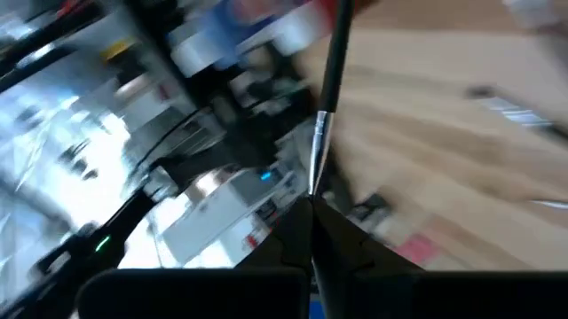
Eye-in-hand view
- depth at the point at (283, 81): 473 mm
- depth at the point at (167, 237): 3433 mm
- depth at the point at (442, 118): 279 mm
